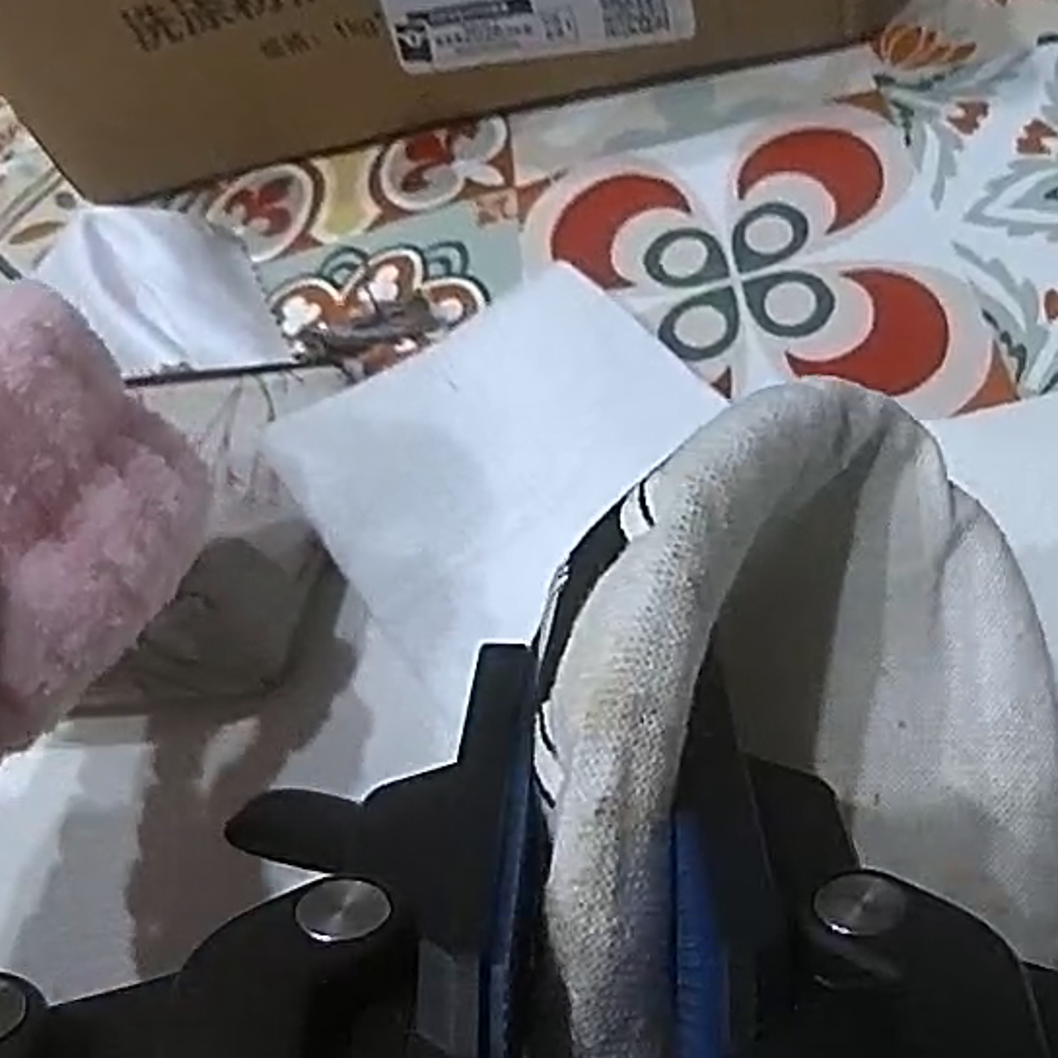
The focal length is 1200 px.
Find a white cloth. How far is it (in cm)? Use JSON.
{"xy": [458, 473], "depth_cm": 22.9}
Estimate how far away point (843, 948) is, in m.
0.08
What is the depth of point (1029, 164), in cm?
24.6
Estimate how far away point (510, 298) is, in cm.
25.6
